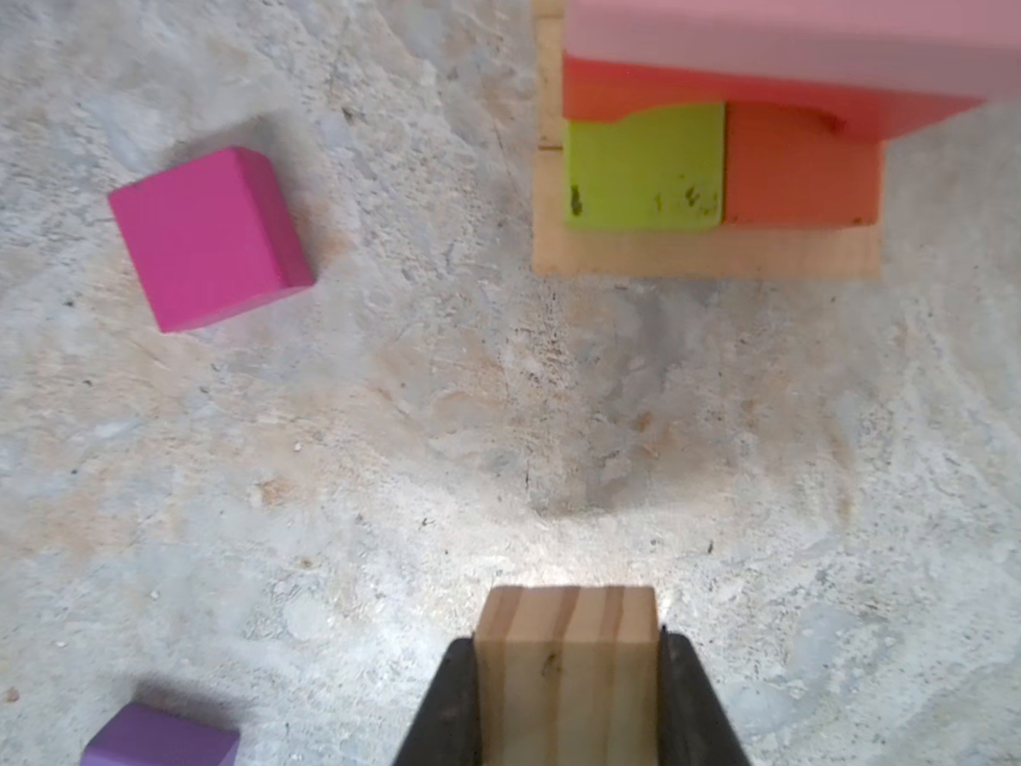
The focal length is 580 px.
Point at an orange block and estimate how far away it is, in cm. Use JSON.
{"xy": [800, 174], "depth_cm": 10.8}
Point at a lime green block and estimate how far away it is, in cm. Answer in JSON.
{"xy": [645, 163], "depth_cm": 10.8}
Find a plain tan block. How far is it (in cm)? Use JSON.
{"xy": [565, 642], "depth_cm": 8.9}
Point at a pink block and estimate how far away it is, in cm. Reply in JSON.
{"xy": [216, 252], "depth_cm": 12.3}
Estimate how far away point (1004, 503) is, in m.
0.147
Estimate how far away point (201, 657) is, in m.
0.150
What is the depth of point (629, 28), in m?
0.065
